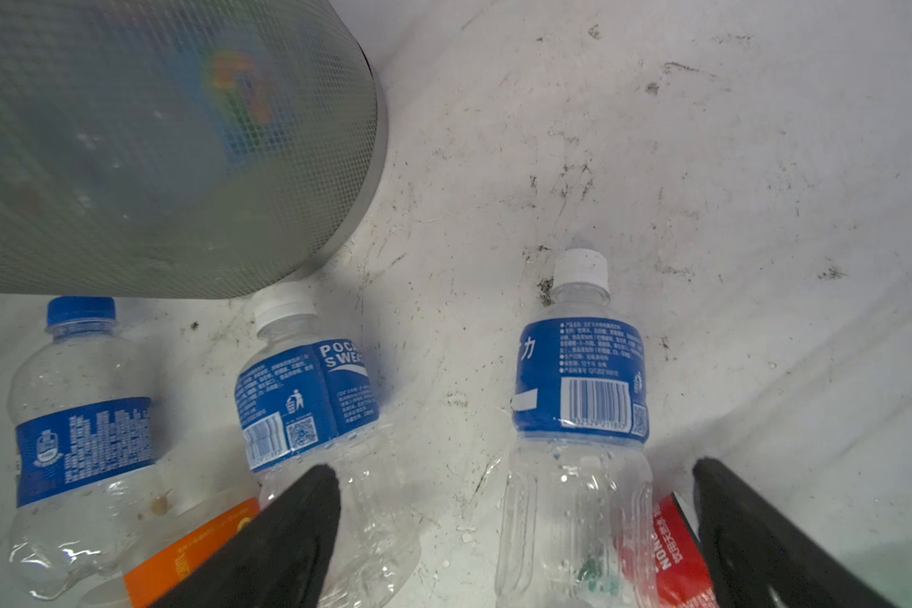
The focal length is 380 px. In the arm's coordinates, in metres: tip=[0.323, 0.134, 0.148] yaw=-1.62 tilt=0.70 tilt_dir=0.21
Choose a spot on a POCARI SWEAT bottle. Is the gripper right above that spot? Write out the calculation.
POCARI SWEAT bottle: at (589, 403)
Going straight down, the gripper lands at: (540, 427)
Error right in the image ≈ 0.021 m
Error up in the image ≈ 0.010 m
Image right, in the arm's axes = (cos(yaw), sin(yaw)) = (cos(-1.62), sin(-1.62)) = (-0.049, -0.999)
Image up, in the arm's axes = (-sin(yaw), cos(yaw)) = (0.999, -0.049)
Move = error right × image right + error up × image up = 0.021 × (-0.049, -0.999) + 0.010 × (0.999, -0.049) = (0.009, -0.021) m
Goal = tip + move = (0.323, 0.134) + (0.009, -0.021) = (0.332, 0.113) m
Distance to move = √(0.009² + (-0.021)²) = 0.023 m
Lined up (within 0.02 m)? 0.023 ≥ 0.02, so no
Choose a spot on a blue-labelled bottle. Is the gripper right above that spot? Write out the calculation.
Blue-labelled bottle: at (89, 482)
Going straight down, the gripper lands at: (540, 427)
Error right in the image ≈ -0.255 m
Error up in the image ≈ -0.038 m
Image right, in the arm's axes = (cos(yaw), sin(yaw)) = (cos(-1.62), sin(-1.62)) = (-0.049, -0.999)
Image up, in the arm's axes = (-sin(yaw), cos(yaw)) = (0.999, -0.049)
Move = error right × image right + error up × image up = -0.255 × (-0.049, -0.999) + (-0.038) × (0.999, -0.049) = (-0.025, 0.257) m
Goal = tip + move = (0.323, 0.134) + (-0.025, 0.257) = (0.298, 0.391) m
Distance to move = √((-0.025)² + 0.257²) = 0.258 m
Lined up (within 0.02 m)? 0.258 ≥ 0.02, so no
